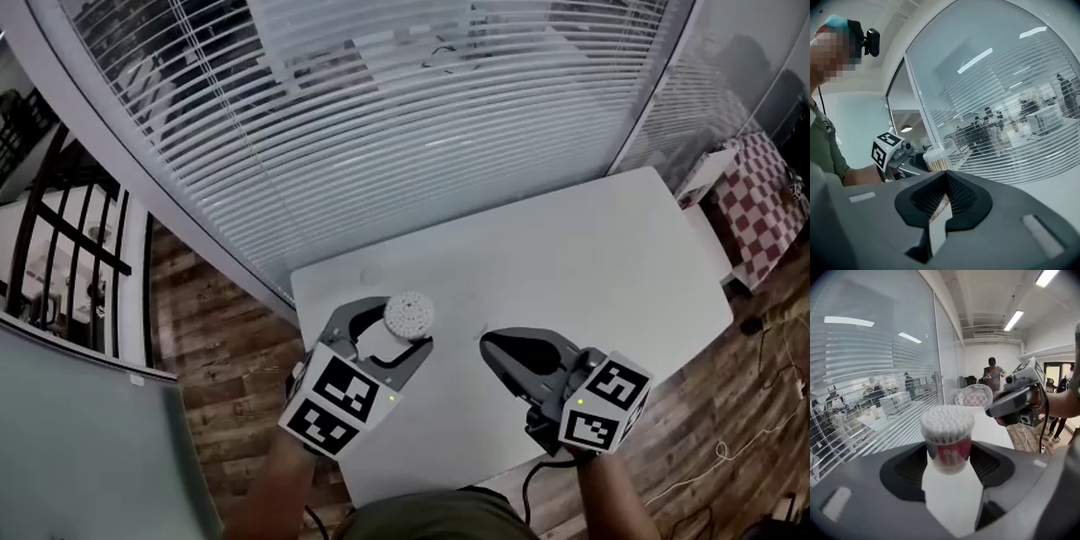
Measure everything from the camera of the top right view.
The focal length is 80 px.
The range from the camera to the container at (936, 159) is 0.170 metres.
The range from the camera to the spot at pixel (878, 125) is 1.090 metres.
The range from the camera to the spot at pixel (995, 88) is 0.324 metres.
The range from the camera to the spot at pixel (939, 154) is 0.173 metres.
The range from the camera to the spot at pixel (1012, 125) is 0.320 metres.
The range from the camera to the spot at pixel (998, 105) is 0.339 metres.
